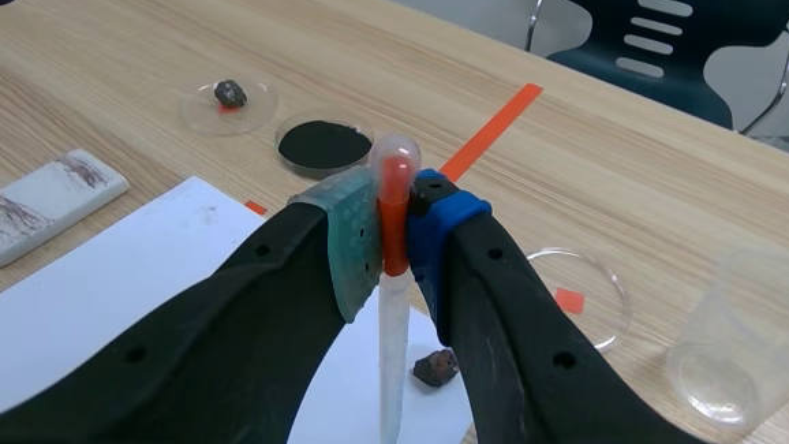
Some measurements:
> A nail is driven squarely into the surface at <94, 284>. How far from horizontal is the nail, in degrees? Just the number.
89
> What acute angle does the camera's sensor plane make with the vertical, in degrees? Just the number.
48
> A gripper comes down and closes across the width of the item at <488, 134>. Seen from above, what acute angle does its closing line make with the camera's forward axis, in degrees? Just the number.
54
